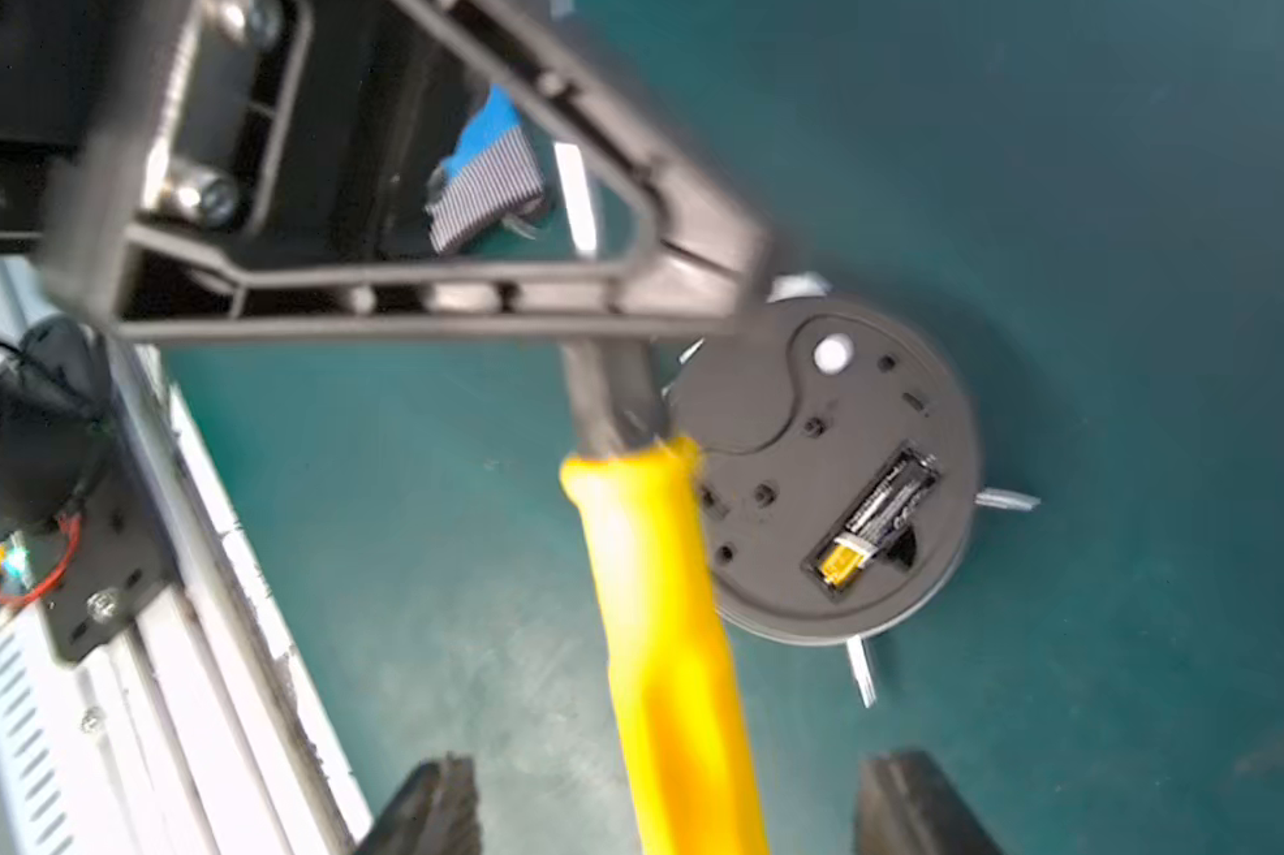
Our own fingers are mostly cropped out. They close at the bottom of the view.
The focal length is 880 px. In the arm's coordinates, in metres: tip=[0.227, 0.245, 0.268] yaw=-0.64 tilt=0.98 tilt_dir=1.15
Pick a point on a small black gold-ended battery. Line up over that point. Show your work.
Small black gold-ended battery: pixel (878, 515)
Going straight down, the gripper lands at: (701, 824)
Gap right in the picture ≈ 0.015 m
Gap up in the picture ≈ 0.087 m
Picture right, in the arm's axes = (cos(yaw), sin(yaw)) = (cos(-0.64), sin(-0.64)) = (0.802, -0.597)
Picture up, in the arm's axes = (-sin(yaw), cos(yaw)) = (0.597, 0.802)
Move = gap right × picture right + gap up × picture up = 0.015 × (0.802, -0.597) + 0.087 × (0.597, 0.802) = (0.064, 0.061) m
Target = tip + move = (0.227, 0.245) + (0.064, 0.061) = (0.291, 0.306) m
Distance to move = √(0.064² + 0.061²) = 0.088 m
Lined up already (within 0.02 m)? 0.088 ≥ 0.02, so no
